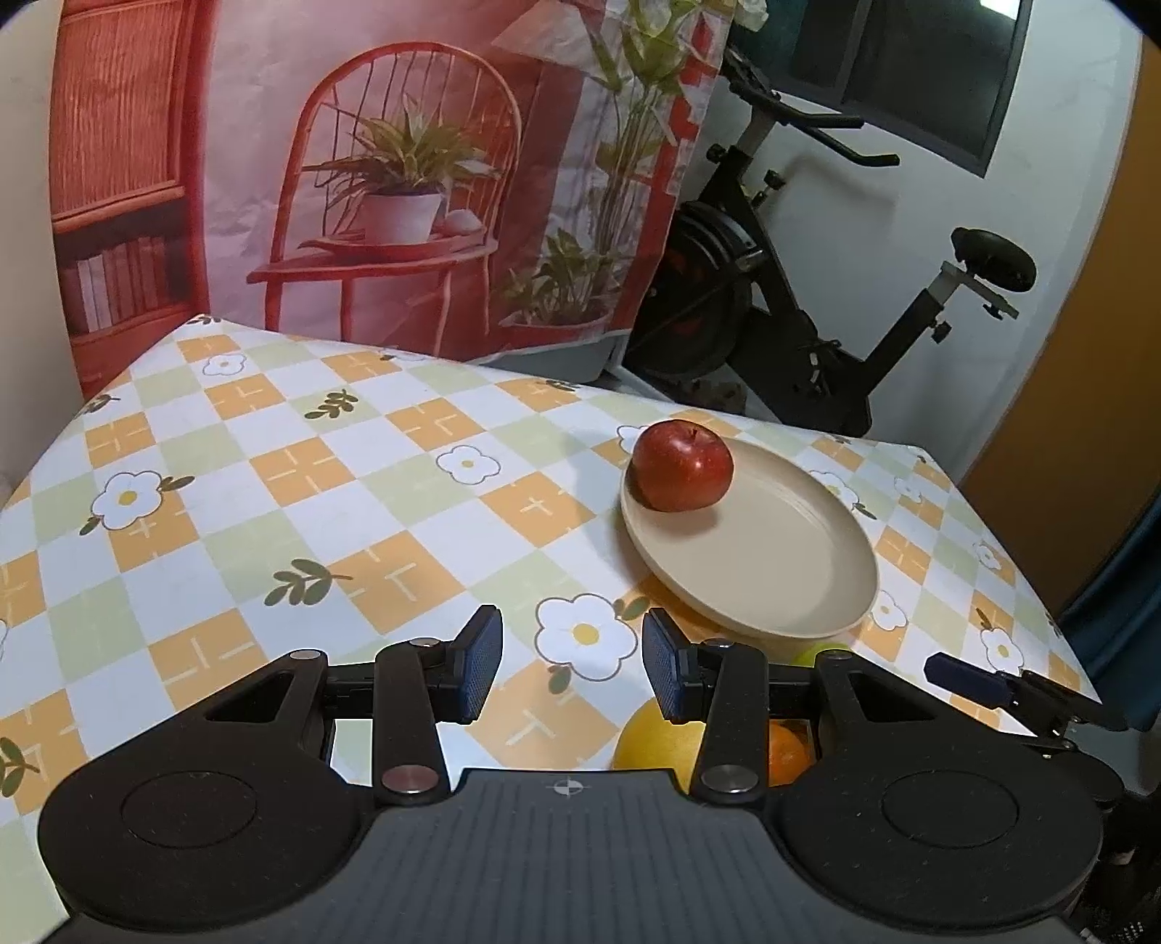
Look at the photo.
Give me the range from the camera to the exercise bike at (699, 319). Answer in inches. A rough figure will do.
About 52 in.
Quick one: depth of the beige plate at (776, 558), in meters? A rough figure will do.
About 0.36 m.
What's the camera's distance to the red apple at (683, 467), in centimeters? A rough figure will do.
About 33 cm.
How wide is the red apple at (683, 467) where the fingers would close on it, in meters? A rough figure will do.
About 0.07 m.
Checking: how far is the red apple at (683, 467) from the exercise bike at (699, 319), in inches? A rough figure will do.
About 44 in.
